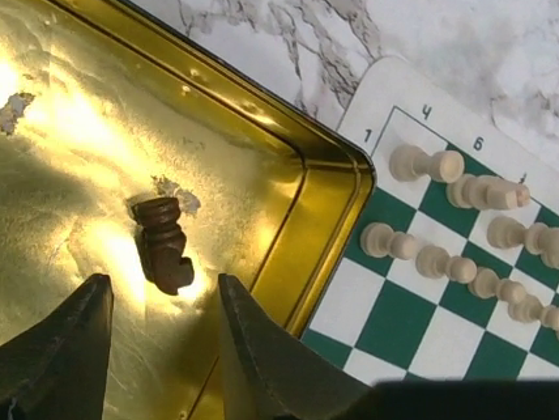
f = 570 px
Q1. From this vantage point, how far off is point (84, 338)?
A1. Roughly 9.7 cm

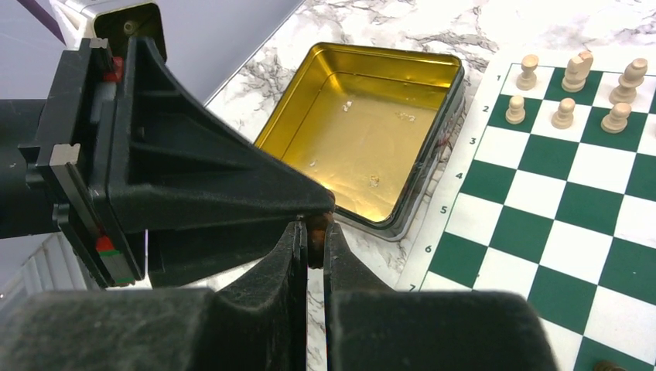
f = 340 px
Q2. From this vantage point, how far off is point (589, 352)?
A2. Roughly 22.2 cm

